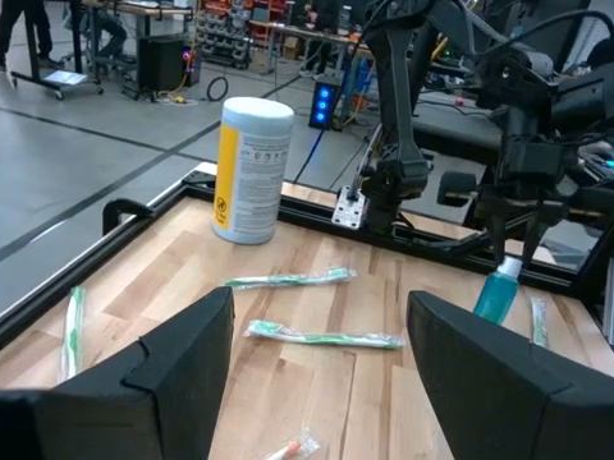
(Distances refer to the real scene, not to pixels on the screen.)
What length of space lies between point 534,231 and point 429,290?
0.677 feet

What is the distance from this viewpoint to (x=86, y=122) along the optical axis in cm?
346.1

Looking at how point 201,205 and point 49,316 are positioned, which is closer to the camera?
point 49,316

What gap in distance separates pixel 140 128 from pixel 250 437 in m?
3.640

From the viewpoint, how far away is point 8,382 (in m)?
0.375

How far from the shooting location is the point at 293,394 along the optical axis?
1.431 ft

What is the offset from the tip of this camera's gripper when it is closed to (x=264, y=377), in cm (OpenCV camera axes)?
(-5.1, 14.0, 33.7)

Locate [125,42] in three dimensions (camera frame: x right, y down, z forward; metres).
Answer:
(-2.122, -2.196, 4.732)

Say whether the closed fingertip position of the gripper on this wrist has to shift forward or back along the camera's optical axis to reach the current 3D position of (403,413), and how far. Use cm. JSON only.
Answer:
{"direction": "forward", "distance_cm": 33.5}

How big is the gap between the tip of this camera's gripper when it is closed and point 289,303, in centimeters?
46.2

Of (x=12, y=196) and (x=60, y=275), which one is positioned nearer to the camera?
(x=60, y=275)

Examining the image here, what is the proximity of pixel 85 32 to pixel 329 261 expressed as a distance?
15.655 feet

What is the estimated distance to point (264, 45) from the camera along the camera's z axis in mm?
5512

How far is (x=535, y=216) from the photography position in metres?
0.485

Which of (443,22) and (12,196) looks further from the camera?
(12,196)

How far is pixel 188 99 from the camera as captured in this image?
4617 millimetres

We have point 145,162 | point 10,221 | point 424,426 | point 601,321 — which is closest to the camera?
point 424,426

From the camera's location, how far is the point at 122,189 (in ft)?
8.429

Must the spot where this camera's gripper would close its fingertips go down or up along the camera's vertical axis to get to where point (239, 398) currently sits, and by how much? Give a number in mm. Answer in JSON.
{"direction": "down", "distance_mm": 152}

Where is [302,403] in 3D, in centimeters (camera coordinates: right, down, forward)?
(-0.5, 18.0, 42.9)

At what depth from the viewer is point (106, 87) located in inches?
174.36

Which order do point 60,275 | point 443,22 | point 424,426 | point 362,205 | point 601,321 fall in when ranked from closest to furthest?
point 424,426
point 60,275
point 443,22
point 601,321
point 362,205

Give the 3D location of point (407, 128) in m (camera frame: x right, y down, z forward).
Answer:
(0.161, -0.164, 0.682)

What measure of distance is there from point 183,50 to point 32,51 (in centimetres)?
148.3

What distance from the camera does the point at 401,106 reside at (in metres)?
0.677

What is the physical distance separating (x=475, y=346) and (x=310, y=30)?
518.8 centimetres

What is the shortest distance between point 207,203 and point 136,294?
0.283 metres
